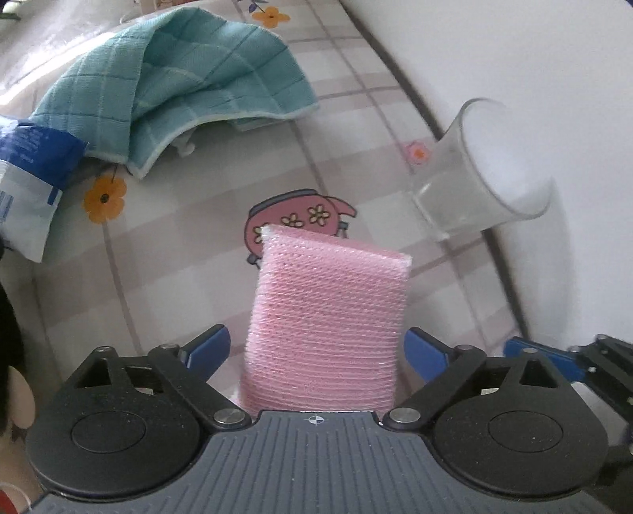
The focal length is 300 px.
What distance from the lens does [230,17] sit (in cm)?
19.4

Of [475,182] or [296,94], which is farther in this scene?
[296,94]

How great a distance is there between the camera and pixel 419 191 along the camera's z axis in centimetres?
18.7

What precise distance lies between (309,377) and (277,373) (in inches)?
0.54

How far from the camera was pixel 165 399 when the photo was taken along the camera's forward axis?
0.06 m

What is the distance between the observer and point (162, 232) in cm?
15.8

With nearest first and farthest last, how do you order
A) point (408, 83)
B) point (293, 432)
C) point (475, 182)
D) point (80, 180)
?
point (293, 432) < point (475, 182) < point (80, 180) < point (408, 83)

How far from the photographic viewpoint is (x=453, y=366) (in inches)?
3.16

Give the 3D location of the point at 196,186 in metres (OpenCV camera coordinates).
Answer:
(-0.074, -0.046, 0.167)

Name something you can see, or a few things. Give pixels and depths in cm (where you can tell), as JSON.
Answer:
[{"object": "pink sponge", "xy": [328, 316], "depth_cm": 11.8}, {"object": "clear drinking glass", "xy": [479, 170]}, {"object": "crumpled teal towel", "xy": [178, 83], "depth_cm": 14.5}]

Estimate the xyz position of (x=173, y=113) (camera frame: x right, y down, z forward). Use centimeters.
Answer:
(-8.8, -9.0, 15.0)

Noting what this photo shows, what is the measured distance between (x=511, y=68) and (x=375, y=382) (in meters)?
0.21

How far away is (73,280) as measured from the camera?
0.14m

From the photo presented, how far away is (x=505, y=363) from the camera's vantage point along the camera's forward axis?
0.08 m

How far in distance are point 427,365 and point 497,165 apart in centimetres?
13.4

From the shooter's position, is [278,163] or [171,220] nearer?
[171,220]

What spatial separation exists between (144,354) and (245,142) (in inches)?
5.72

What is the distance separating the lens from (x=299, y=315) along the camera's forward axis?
126mm
